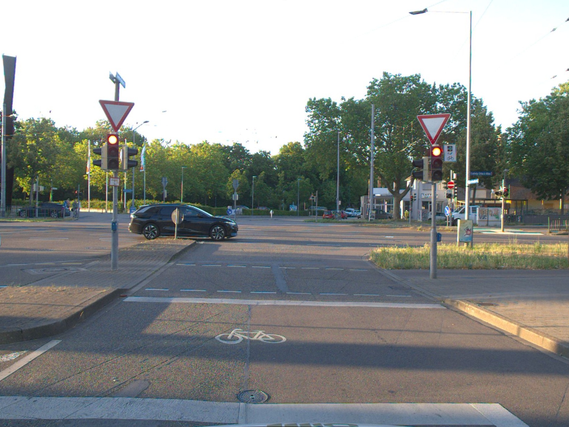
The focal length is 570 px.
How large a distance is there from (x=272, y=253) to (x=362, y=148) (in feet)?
152

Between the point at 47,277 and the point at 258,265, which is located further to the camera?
the point at 258,265

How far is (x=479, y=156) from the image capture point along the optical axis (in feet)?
193

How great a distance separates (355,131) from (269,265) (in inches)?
1960

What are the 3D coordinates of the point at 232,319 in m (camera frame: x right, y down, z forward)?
(-0.75, 1.47, 8.34)

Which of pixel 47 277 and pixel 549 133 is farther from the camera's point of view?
pixel 549 133

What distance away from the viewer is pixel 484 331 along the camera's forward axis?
7.95 m

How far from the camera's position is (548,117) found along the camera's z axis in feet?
232

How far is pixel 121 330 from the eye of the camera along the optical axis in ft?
24.1

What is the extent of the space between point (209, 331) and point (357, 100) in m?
71.9

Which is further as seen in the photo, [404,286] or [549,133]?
[549,133]

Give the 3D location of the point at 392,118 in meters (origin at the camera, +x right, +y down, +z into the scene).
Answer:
(12.01, -10.10, 63.95)

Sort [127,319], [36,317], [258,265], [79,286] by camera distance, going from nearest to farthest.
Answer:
[36,317] < [127,319] < [79,286] < [258,265]

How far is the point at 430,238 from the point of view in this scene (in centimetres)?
2982

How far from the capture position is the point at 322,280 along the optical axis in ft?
44.2

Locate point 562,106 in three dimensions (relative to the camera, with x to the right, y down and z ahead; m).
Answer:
(29.71, -10.89, 61.34)

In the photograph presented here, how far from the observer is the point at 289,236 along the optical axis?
29157 mm

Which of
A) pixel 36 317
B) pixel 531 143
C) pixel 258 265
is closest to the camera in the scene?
pixel 36 317

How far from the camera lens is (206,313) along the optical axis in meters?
8.77

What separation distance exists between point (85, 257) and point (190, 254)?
3.25 meters

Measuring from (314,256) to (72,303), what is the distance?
11675 millimetres

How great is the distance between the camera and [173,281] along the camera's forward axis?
12431 millimetres

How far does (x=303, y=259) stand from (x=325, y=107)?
50.0 metres
